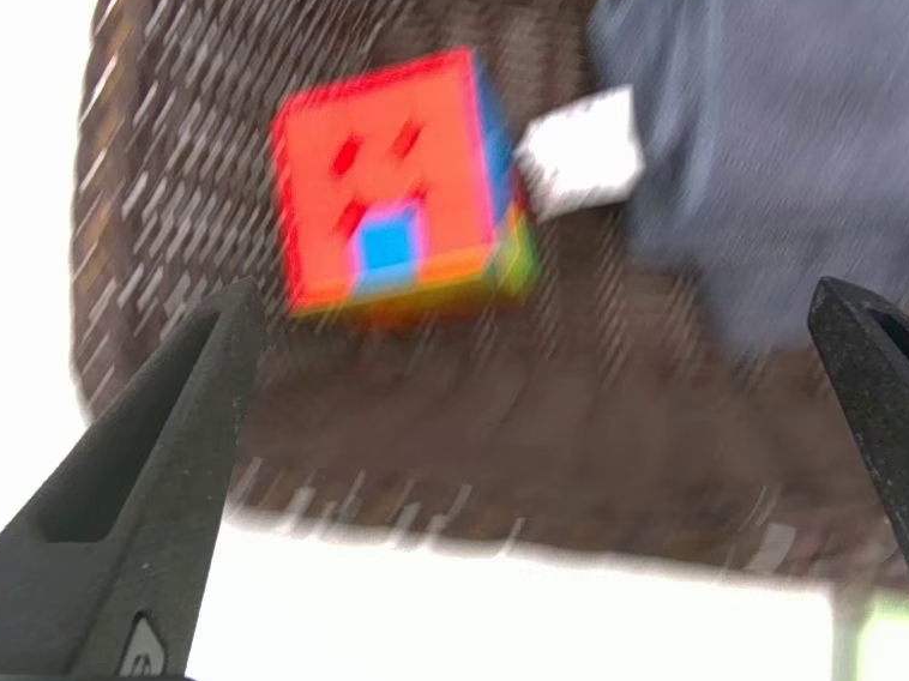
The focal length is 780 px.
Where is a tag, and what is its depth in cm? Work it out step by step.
Pixel: (584, 154)
Edge pixels: (520, 169), (638, 140)
Size in the image = √((638 − 520)² + (169 − 140)²) = 122 px
Actual size ≈ 3.6 cm
Distance from the camera = focal length × actual size ÷ size in the image = 780 × 3.6 ÷ 122 = 23.0 cm
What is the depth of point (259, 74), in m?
0.239
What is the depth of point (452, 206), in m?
0.200
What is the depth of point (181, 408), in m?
0.090
